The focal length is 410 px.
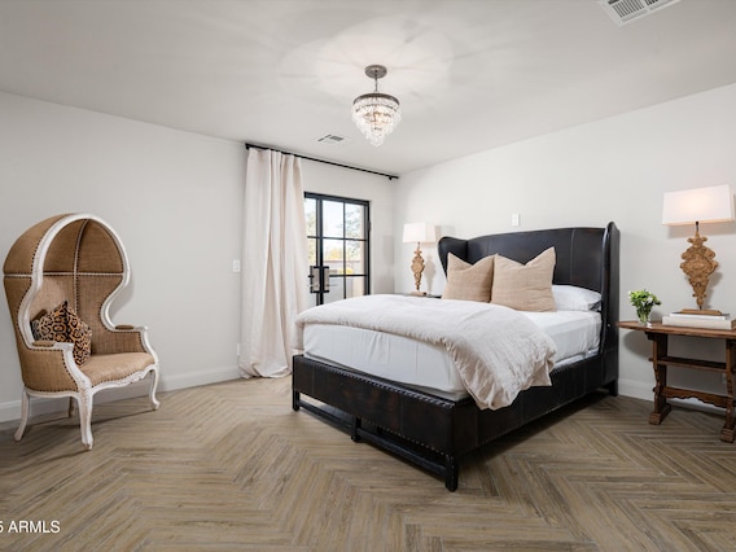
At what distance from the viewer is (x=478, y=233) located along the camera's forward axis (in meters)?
4.61

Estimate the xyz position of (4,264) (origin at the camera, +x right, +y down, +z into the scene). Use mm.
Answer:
(-2473, -75, 2879)

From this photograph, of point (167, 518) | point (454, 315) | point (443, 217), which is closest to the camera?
point (167, 518)

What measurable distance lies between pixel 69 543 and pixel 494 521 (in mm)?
1780

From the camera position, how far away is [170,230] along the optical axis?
389cm

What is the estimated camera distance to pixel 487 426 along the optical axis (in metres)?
2.22

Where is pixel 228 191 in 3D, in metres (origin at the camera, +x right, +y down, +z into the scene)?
(-1.42, -0.87, 4.25)

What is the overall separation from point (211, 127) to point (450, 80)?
7.41 feet

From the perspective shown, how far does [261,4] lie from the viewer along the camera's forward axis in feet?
6.84

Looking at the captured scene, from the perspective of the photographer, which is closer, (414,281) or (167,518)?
(167,518)

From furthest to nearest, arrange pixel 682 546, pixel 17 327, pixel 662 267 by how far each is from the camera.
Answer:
pixel 662 267 > pixel 17 327 > pixel 682 546

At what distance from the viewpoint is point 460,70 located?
272cm

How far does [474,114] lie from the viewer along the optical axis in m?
3.50

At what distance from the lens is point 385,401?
7.84ft

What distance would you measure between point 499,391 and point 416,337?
51cm

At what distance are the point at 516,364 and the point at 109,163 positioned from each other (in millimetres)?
3591

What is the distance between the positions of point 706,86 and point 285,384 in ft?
14.0

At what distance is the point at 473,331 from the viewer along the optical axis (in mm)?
2107

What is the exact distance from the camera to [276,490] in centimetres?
210

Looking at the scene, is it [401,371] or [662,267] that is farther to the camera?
[662,267]

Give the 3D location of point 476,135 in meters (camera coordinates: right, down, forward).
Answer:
(1.08, -1.40, 4.03)

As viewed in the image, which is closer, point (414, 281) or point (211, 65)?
point (211, 65)

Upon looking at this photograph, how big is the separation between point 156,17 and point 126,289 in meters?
2.31
